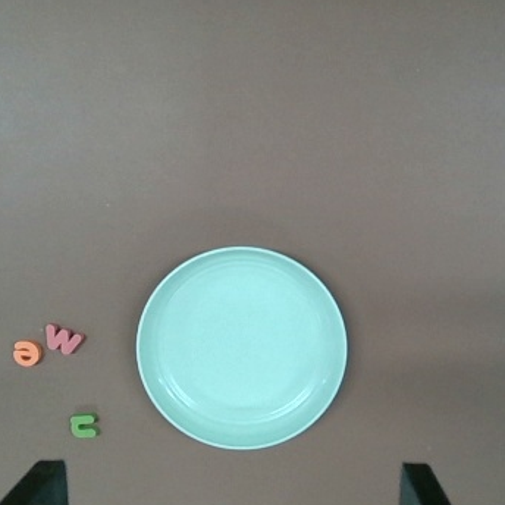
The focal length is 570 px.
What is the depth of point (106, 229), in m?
0.547
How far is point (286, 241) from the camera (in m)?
0.549
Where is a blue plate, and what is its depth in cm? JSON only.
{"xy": [241, 341], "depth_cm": 55.8}
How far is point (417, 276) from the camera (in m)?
0.554
